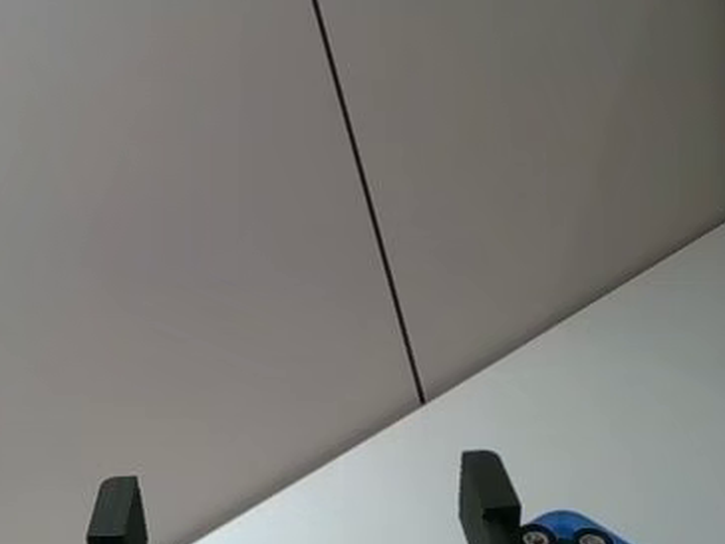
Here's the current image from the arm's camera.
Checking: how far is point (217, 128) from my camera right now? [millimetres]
Approx. 487 mm.

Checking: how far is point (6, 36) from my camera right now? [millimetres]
Approx. 406 mm.

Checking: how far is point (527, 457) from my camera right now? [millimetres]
Approx. 535 mm.

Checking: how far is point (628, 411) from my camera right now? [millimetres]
Approx. 555 mm.

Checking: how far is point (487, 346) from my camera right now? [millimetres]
Approx. 656 mm.

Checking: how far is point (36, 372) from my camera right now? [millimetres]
Approx. 450 mm.

